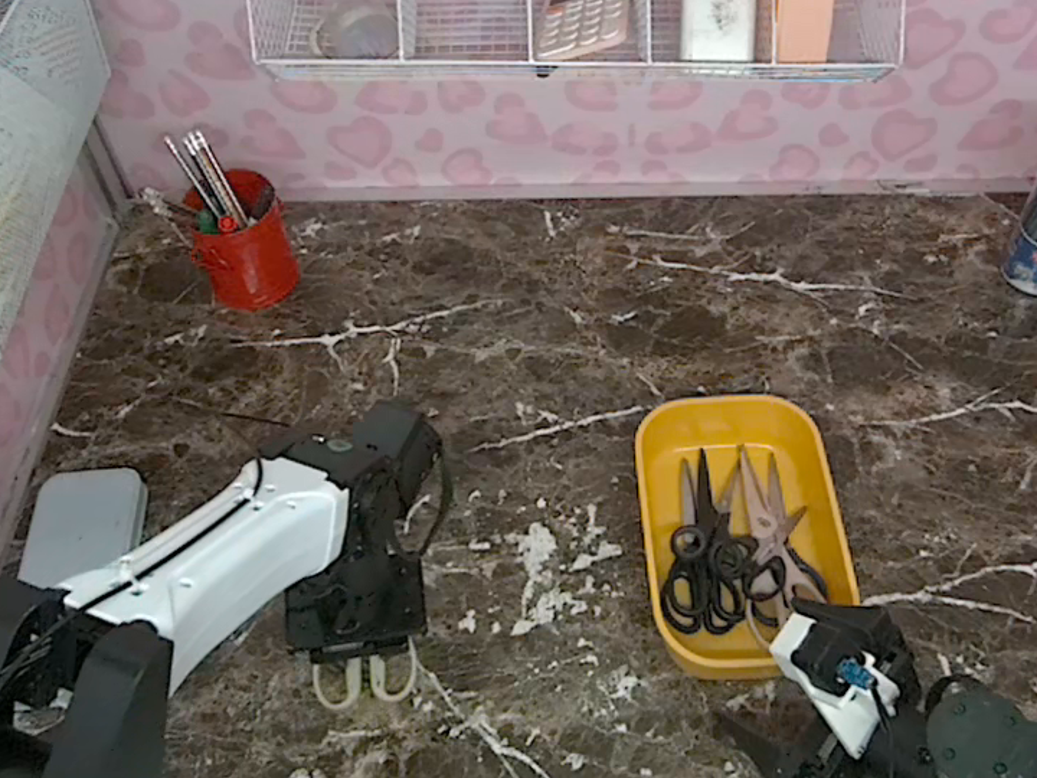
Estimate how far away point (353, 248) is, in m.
1.189
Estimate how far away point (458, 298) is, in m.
1.144
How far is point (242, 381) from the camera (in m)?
1.078
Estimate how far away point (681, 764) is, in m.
0.841
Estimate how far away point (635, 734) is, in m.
0.854
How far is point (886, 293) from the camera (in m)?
1.146
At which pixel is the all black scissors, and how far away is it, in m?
(710, 561), 0.916 m
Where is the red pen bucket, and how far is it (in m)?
(254, 267), 1.152 m
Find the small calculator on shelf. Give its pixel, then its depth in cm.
(584, 19), 96.2 cm
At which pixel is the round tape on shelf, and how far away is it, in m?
(349, 30), 0.945 m
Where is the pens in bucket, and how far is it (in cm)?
(221, 208), 110.2 cm
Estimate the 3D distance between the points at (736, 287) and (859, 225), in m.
0.167
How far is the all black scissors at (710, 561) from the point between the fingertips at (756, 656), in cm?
14.4
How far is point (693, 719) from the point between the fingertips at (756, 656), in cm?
12.3
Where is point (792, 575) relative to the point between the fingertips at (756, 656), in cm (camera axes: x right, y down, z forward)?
5.4, -2.0, 13.9
